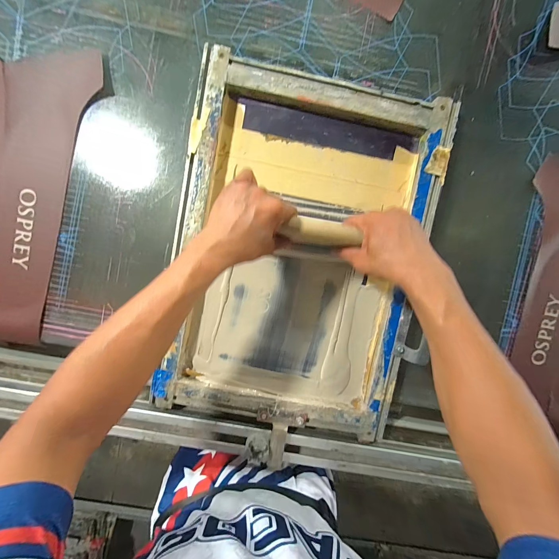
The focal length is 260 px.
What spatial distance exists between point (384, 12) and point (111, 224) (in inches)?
21.96

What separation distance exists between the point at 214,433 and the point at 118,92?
587 millimetres

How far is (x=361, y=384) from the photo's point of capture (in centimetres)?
46.0

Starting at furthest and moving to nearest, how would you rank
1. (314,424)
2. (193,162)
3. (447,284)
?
(314,424), (193,162), (447,284)

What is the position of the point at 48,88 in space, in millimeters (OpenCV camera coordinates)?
(-365, -303, 409)

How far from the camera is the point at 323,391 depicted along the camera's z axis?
461 millimetres

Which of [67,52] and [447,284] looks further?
[67,52]

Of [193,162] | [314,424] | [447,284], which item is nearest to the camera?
[447,284]

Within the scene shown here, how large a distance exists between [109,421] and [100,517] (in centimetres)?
143.1

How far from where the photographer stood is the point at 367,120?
1.353 ft

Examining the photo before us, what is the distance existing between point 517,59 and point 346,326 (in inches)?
20.65

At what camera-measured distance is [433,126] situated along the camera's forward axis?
15.93 inches

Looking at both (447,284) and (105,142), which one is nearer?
(447,284)

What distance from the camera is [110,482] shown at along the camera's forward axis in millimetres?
1219

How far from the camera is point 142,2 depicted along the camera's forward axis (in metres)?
0.410

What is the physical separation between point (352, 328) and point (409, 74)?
0.429 m

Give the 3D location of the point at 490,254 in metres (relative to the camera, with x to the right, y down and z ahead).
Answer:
(0.370, -0.044, 0.456)

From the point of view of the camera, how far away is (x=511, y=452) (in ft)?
0.707

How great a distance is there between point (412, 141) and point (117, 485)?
174.6 cm

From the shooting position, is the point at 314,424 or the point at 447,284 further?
the point at 314,424

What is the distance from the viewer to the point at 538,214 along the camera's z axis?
444 millimetres

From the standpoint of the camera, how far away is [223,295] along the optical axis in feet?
1.443

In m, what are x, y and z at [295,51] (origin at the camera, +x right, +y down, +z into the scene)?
(0.026, -0.368, 0.418)
